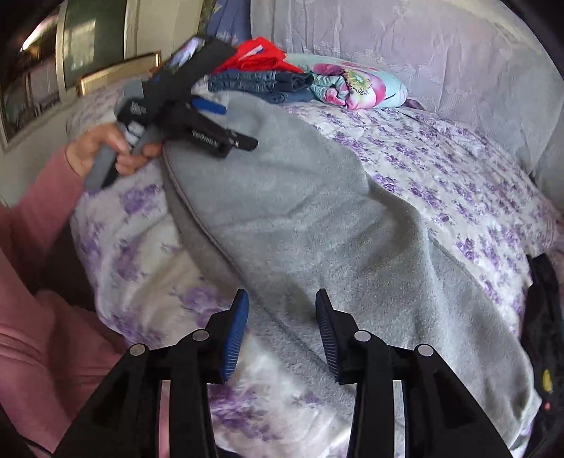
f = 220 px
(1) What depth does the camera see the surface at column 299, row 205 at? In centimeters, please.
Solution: Looks like 20.0 cm.
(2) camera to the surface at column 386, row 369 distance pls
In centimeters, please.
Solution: 6.0 cm or so.
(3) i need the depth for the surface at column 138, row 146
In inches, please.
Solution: Estimated at 6.8 in.
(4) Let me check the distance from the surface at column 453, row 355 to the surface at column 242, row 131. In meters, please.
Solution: roughly 0.329 m
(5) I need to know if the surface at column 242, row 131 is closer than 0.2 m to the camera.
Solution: no
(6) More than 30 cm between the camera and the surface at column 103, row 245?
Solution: no
